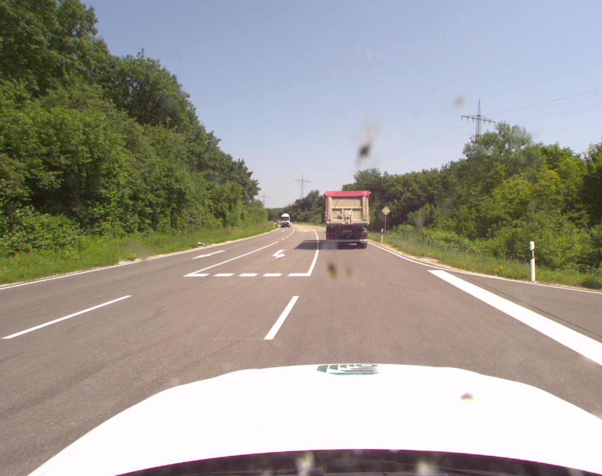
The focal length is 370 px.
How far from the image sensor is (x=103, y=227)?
22673mm

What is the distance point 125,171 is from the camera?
1001 inches

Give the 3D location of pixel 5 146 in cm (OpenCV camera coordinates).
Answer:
(-1314, -413, 1828)

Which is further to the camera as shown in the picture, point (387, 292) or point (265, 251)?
point (265, 251)

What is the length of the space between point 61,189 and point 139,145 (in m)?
7.14

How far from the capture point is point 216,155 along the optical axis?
8011cm

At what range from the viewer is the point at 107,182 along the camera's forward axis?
23.1m

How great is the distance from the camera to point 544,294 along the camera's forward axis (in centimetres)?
770

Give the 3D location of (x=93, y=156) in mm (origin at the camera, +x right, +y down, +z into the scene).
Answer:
(-11123, -4439, 21585)

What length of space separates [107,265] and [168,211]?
53.4ft

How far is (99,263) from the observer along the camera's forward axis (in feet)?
51.5

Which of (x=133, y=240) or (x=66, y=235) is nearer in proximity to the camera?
(x=66, y=235)

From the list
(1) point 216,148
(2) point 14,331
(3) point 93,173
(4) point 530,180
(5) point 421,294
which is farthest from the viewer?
(1) point 216,148

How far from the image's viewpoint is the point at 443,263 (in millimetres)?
14277

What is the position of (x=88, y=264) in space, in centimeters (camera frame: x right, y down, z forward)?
(-791, 95, 1522)

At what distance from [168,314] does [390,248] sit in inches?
679

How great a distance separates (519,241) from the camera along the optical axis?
15844mm

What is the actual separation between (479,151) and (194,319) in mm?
32524

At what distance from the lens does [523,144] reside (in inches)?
1254

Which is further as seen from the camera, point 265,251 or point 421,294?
point 265,251

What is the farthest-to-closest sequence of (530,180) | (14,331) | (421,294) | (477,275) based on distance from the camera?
(530,180)
(477,275)
(421,294)
(14,331)

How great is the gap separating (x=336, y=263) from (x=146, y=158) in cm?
2046

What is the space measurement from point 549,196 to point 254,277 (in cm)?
2119
